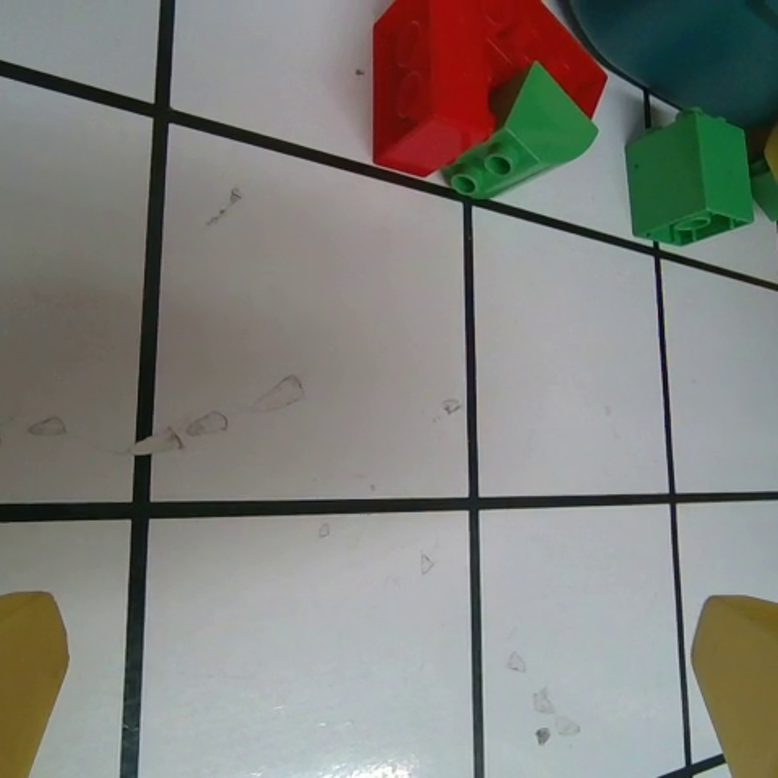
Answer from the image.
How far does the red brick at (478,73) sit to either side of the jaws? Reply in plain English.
Taken left-right from the claw, the red brick at (478,73) is located 2.8cm to the right.
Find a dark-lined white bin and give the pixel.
I don't see the dark-lined white bin anywhere in the frame.
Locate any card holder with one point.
This photo doesn't show any card holder.
